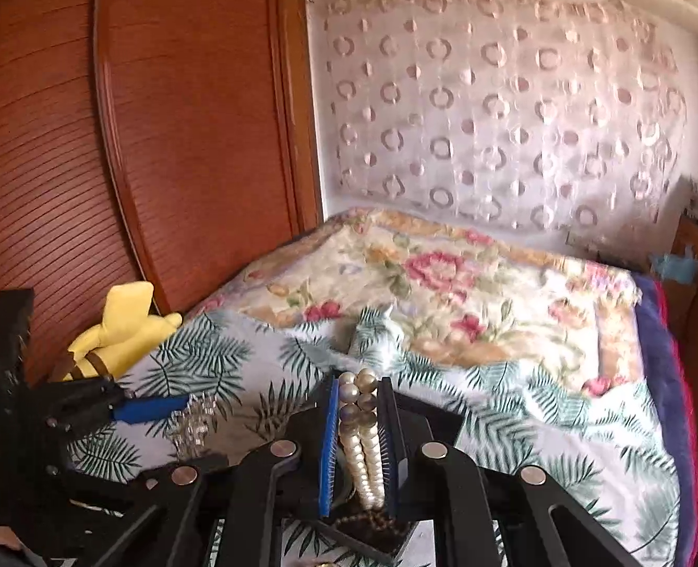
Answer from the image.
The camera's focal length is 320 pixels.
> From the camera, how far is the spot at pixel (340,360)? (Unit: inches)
The camera is 14.5 inches from the spot at pixel (340,360).
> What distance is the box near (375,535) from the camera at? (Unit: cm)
15.9 centimeters.
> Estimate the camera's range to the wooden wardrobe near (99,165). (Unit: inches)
It's 24.7 inches away.
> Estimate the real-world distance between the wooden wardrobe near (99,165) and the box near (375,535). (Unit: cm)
About 96.6 centimeters, straight-line.
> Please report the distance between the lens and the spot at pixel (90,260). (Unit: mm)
Approximately 671 millimeters.
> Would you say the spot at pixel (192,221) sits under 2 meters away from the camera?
Yes.
